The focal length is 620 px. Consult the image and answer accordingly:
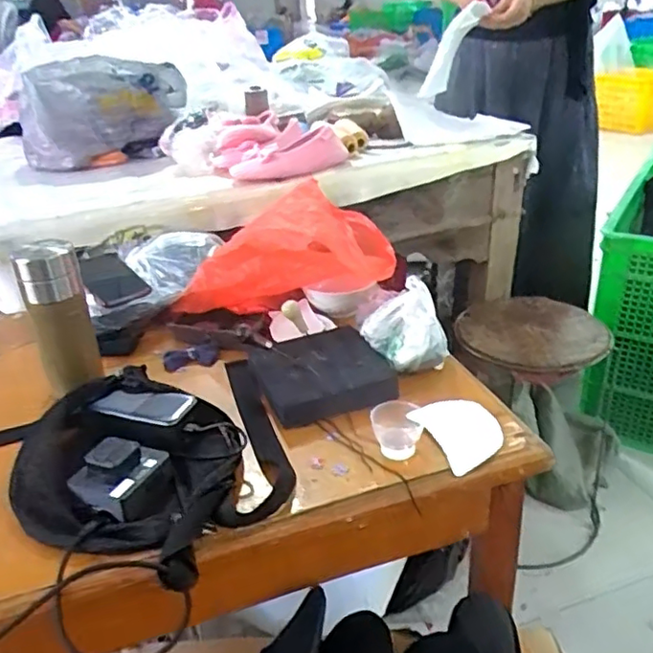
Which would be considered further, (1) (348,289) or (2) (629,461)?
(2) (629,461)

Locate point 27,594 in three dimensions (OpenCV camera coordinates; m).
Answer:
(-0.256, 0.229, 0.529)

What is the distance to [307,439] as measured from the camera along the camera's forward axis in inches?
27.22

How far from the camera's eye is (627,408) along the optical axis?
146.0cm

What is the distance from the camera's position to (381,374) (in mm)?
745

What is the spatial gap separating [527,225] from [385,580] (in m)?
0.957

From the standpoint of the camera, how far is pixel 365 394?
72.2cm

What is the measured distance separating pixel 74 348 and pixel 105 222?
30.9 centimetres

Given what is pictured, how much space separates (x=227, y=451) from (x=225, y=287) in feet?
1.028

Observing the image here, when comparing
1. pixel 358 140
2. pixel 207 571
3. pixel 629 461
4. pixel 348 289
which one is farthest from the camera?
pixel 629 461

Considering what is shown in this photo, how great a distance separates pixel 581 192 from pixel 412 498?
3.917 feet

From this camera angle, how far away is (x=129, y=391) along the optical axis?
2.299 feet

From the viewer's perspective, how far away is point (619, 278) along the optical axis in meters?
1.334

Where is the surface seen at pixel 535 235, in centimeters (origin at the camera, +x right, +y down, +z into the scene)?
(53.5, -23.4, 158.6)

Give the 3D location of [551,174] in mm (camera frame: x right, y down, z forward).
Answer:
(558, -377, 1545)

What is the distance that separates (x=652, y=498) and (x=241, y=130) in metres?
1.170

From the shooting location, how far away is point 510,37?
1441 mm

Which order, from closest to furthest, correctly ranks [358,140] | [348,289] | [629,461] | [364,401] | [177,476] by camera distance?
[177,476]
[364,401]
[348,289]
[358,140]
[629,461]

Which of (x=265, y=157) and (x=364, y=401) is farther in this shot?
(x=265, y=157)

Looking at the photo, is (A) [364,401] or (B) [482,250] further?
(B) [482,250]

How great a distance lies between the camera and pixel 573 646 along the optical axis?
3.407 feet

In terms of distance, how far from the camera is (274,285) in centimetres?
88.1

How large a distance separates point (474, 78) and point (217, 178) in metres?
0.740
